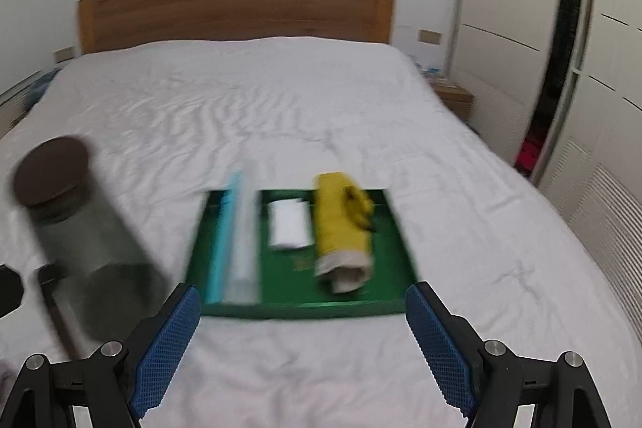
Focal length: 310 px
Is the yellow cloth located at [343, 208] closer to the camera than the white cloth located at [271, 413]? Answer closer if so, farther if not.

farther

Is the yellow cloth located at [343, 208] too wide to fit between gripper fingers that open to 3 cm? True or false?

true

Image question: is the yellow cloth located at [343, 208] up or down from the white cloth located at [271, 413]?

up

